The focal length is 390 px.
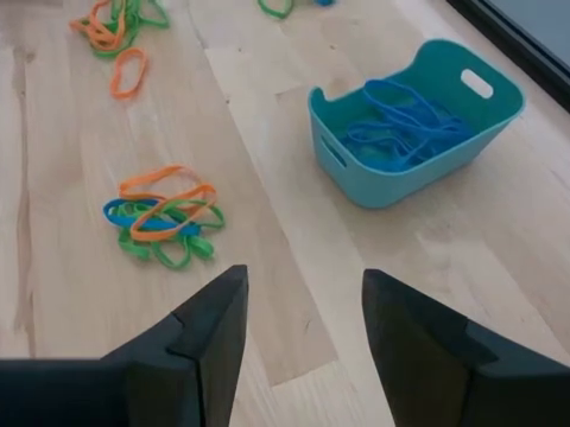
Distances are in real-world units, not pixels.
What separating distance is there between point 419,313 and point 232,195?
0.252 metres

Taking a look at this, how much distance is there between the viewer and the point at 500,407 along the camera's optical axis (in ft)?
0.175

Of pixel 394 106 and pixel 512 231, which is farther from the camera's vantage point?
pixel 394 106

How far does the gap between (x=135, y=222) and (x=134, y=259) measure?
1.20 inches

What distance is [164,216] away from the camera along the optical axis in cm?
28.8

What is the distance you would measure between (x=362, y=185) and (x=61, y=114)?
11.64 inches

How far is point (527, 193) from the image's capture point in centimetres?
32.2

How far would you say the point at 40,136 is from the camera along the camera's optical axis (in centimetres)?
34.9

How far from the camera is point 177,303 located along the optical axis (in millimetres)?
268

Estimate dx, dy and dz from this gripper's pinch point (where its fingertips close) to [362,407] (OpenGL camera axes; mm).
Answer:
(40, -99, -125)

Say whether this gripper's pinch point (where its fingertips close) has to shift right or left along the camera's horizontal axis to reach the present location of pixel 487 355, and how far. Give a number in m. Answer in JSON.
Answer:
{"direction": "right", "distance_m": 0.025}

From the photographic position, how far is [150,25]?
44.1 cm

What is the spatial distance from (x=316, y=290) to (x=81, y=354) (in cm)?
16.3

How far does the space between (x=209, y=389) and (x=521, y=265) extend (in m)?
0.291

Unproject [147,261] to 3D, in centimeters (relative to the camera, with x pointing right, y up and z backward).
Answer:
(-10.3, -3.6, -28.4)

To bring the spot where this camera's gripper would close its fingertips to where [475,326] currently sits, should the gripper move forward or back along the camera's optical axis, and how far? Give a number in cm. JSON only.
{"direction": "back", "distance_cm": 3.6}

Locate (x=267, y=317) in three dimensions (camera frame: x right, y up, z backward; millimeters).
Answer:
(-12, -71, -263)

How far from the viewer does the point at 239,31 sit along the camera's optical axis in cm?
43.7

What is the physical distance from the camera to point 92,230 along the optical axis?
297mm

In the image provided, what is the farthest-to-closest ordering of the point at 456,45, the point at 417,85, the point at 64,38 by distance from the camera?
the point at 64,38, the point at 417,85, the point at 456,45

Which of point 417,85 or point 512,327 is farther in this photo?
point 417,85

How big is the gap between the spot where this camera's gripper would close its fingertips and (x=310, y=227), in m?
0.193

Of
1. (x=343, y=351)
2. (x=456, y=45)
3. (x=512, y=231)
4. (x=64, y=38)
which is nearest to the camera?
(x=343, y=351)

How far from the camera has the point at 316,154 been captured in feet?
1.078

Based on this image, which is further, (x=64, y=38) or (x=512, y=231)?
(x=64, y=38)

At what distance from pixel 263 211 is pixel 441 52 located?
207mm

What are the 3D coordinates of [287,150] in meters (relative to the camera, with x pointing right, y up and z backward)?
(0.002, 0.056, -0.343)
